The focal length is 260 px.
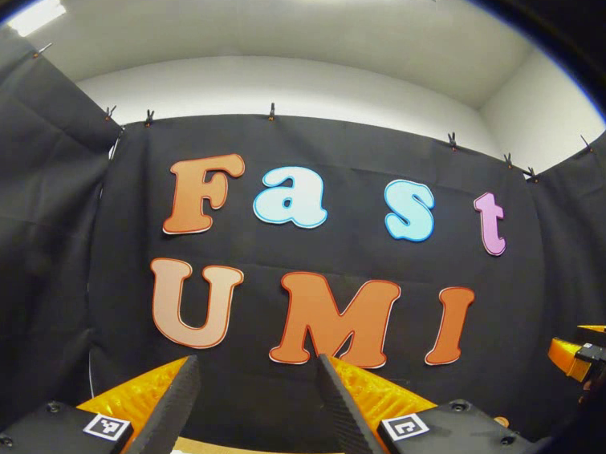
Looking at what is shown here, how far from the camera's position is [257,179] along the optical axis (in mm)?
868

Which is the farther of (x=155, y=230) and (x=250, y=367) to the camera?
(x=155, y=230)

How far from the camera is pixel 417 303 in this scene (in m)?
0.722

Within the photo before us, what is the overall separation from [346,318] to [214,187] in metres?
0.653

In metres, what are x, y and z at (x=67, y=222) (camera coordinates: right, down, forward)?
(-0.812, -0.047, 0.621)

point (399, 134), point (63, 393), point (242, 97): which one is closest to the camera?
point (63, 393)

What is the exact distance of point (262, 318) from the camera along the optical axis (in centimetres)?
69.7

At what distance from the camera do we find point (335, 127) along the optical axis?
38.04 inches

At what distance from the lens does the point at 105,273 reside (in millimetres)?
734

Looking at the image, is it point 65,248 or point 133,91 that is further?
point 133,91

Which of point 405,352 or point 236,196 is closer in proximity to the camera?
point 405,352

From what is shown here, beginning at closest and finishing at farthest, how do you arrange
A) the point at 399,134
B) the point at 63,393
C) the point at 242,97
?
1. the point at 63,393
2. the point at 399,134
3. the point at 242,97

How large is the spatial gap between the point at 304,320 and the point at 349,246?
28.5cm

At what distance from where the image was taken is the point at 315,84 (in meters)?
1.331

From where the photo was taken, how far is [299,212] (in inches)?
32.20

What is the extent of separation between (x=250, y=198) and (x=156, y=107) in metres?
0.853

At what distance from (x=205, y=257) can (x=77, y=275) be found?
52.2cm

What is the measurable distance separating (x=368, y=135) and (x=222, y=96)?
2.548 ft

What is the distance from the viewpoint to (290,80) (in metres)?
1.298

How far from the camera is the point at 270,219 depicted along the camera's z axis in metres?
0.808

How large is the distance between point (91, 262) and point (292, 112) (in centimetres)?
118.5

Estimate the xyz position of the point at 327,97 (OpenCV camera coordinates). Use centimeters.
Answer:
(17.6, -85.2, 131.6)

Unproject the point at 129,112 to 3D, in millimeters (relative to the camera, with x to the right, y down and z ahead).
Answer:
(-857, -725, 997)
